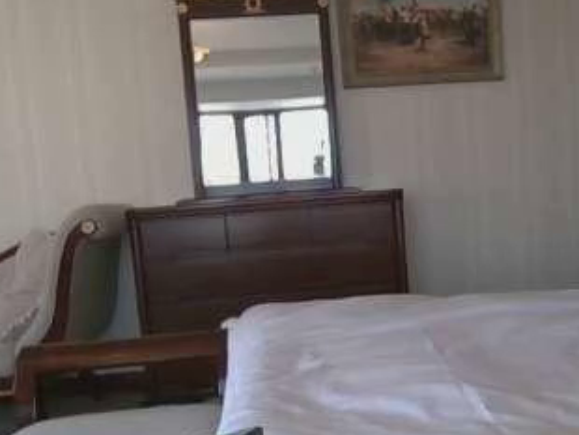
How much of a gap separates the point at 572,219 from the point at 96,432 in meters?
2.860

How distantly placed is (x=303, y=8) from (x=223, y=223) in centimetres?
114.8

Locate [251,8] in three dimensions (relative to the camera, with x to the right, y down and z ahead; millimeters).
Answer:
(-165, -970, 3568)

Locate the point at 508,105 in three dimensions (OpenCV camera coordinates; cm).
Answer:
(110.0, -56.3, 362.2)

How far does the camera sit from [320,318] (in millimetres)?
1474

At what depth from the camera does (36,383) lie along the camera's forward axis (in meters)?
1.657

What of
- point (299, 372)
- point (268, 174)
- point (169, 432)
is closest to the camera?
point (299, 372)

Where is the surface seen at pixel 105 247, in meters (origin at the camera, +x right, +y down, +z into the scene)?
(-0.750, 0.130, 3.182)

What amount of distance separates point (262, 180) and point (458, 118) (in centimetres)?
101.3

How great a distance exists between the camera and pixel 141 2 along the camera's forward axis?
142.96 inches

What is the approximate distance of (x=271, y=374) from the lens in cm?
110.9

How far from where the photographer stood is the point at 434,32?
361.1 cm

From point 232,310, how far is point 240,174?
73.6 centimetres

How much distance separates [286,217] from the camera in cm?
315.4

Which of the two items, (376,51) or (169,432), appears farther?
(376,51)

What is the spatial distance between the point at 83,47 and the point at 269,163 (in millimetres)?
1007

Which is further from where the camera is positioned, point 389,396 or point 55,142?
point 55,142

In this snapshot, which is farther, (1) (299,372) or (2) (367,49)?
(2) (367,49)

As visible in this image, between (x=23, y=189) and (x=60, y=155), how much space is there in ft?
0.766

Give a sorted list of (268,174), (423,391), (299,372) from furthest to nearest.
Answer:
1. (268,174)
2. (299,372)
3. (423,391)

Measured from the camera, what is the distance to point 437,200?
362.8 cm

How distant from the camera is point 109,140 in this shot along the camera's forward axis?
3.639 m

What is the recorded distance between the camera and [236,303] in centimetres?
315.0
